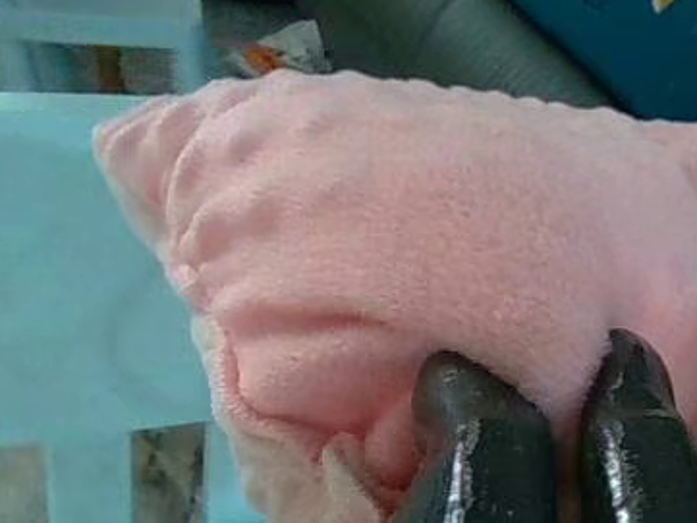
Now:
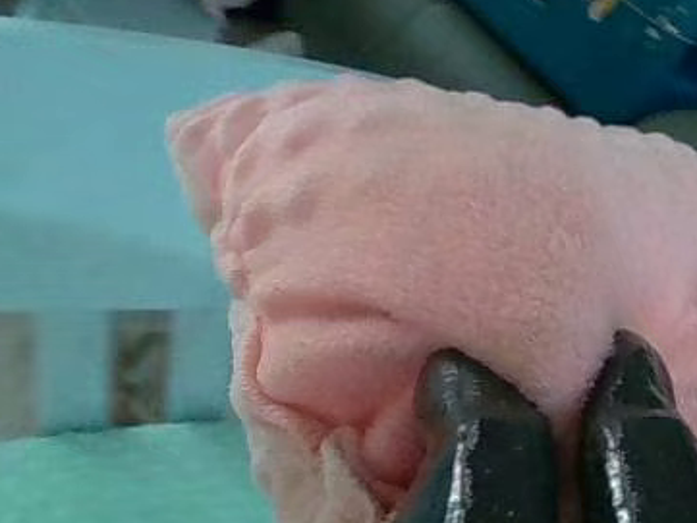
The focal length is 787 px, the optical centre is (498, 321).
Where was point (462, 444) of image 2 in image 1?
on the gripper
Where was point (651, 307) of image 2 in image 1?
moved
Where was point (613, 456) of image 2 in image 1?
on the gripper
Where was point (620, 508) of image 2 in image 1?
on the gripper
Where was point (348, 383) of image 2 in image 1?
moved
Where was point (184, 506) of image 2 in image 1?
out of view
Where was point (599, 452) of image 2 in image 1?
on the gripper
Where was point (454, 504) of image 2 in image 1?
on the gripper
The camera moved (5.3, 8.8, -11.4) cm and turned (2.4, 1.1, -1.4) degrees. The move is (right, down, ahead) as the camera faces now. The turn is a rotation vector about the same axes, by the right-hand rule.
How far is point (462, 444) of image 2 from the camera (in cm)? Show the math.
Same point in image 1: it moves with the camera, so can't triangulate
Depth by eye ≈ 7.3 cm
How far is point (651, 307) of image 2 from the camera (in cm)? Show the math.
Same point in image 1: it moved, so can't triangulate
Depth by eye ≈ 10.9 cm
